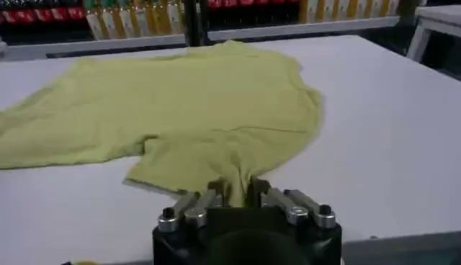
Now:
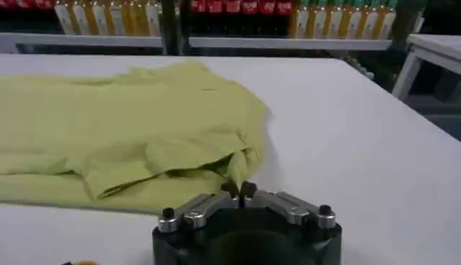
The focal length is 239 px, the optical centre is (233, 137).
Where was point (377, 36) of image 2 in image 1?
[384, 13]
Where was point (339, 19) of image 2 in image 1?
[347, 1]
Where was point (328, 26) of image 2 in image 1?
[337, 8]
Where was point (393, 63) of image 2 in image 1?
[402, 38]
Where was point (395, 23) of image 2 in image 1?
out of view
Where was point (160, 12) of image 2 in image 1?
[181, 11]
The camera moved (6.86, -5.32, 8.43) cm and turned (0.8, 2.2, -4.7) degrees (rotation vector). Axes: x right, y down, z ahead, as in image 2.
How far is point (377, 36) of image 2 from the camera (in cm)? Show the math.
In image 1: (384, 13)
Lens distortion: small
With the camera's turn undone = (384, 13) rotated by (-0.8, -2.2, 4.7) degrees = (380, 32)
Disparity in y = 32 - 36 = -4 px, too small to triangulate
Depth by eye: about 103.9 cm
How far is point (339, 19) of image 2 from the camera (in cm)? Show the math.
In image 1: (347, 1)
Lens distortion: small
With the camera's turn undone = (347, 1) rotated by (-0.8, -2.2, 4.7) degrees = (345, 17)
Disparity in x = 345 - 339 = 6 px, too small to triangulate
Depth by eye: about 99.8 cm
